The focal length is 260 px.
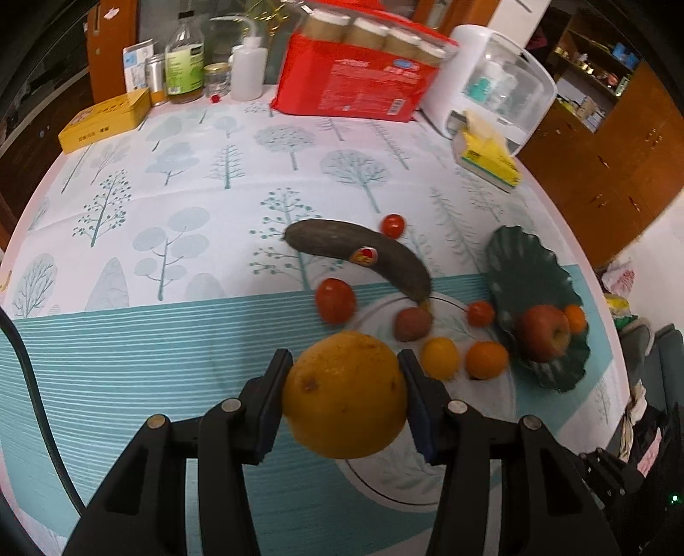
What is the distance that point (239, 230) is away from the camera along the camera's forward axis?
9.16 inches

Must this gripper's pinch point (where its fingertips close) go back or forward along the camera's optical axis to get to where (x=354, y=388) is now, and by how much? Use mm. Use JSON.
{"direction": "back", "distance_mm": 43}

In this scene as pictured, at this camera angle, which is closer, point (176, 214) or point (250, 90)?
point (176, 214)

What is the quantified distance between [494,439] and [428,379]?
0.120ft

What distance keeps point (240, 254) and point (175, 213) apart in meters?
0.094

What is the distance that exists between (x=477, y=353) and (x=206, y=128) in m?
0.451

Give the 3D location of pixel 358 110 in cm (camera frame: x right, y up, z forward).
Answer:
(3.2, 31.9, 38.9)

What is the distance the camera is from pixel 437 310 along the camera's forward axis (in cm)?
24.5

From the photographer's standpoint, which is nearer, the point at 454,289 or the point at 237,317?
the point at 237,317

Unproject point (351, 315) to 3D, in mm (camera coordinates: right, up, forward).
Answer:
(8, -19, 199)

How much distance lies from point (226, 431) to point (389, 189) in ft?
1.047

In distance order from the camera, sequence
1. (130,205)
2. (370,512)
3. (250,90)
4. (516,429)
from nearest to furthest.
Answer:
(516,429), (370,512), (130,205), (250,90)

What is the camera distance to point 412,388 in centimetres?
9.3

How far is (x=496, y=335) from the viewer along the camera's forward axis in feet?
0.822

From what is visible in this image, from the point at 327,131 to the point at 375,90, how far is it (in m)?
0.122

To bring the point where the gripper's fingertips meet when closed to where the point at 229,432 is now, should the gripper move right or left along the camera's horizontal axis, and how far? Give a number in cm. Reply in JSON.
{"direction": "left", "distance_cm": 3.3}

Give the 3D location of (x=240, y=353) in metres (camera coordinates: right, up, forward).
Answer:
(-0.074, -0.047, 0.182)

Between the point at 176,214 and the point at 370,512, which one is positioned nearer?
the point at 370,512

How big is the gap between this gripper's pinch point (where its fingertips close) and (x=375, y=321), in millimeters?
97

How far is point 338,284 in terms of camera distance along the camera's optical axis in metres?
0.200

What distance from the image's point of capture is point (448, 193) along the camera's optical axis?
0.354m

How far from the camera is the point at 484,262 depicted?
0.299 m

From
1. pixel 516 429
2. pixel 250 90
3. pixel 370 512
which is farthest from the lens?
pixel 250 90

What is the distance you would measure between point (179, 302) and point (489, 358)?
26.6 cm

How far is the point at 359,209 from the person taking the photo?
0.283m

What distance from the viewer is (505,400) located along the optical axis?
0.705ft

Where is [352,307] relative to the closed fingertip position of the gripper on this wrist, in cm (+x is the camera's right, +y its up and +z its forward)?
(0.9, 2.2, 6.7)
